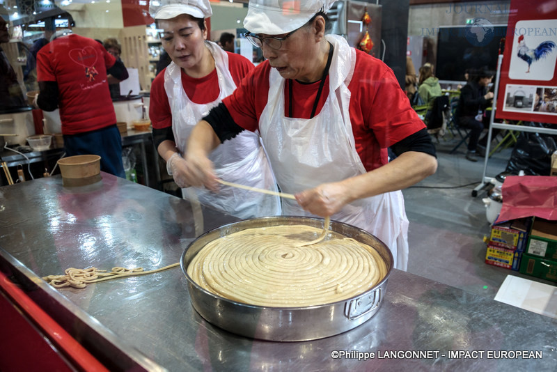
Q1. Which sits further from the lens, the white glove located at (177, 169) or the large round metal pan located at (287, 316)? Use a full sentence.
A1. Between the large round metal pan located at (287, 316) and the white glove located at (177, 169), the object deeper in the scene is the white glove.

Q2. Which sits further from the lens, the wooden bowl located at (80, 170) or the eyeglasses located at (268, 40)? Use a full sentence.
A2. Between the eyeglasses located at (268, 40) and the wooden bowl located at (80, 170), the object deeper in the scene is the wooden bowl.

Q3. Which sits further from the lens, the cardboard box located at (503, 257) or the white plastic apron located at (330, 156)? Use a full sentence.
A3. Between the white plastic apron located at (330, 156) and the cardboard box located at (503, 257), the object deeper in the scene is the cardboard box.

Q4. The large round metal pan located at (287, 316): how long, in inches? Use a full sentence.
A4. The maximum extent of the large round metal pan located at (287, 316) is roughly 17 inches.

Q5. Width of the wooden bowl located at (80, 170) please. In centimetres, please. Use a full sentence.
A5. In reality, the wooden bowl located at (80, 170) is 17 centimetres wide.

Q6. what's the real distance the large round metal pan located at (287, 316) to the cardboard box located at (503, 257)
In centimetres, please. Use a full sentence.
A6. A string stretched from the large round metal pan located at (287, 316) to the cardboard box located at (503, 257) would measure 214 centimetres.

